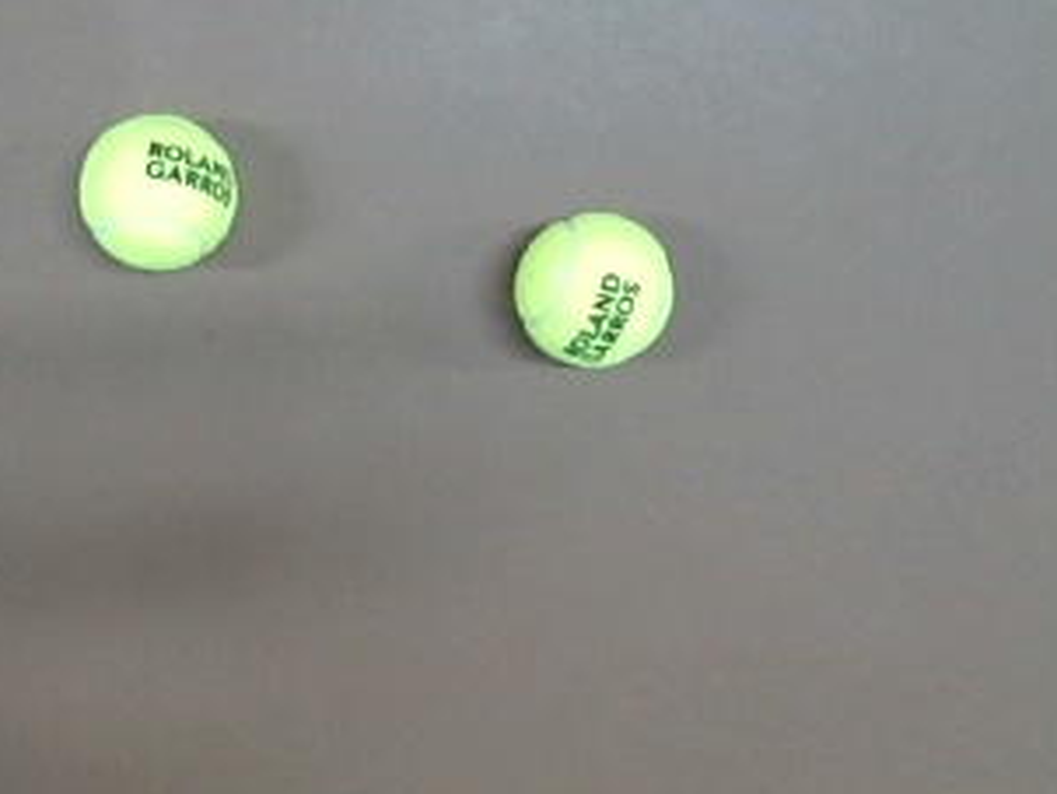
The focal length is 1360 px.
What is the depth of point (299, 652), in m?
0.671
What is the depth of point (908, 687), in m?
0.670
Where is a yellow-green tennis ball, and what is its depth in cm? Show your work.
Location: (152, 176)
Edges: (82, 194), (236, 194)
Size in pixels = 236 - 82 = 154 px
True size: about 6.5 cm
Distance = focal length * true size / size in pixels = 1360 * 6.5 / 154 = 57.4 cm
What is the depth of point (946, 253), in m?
0.629
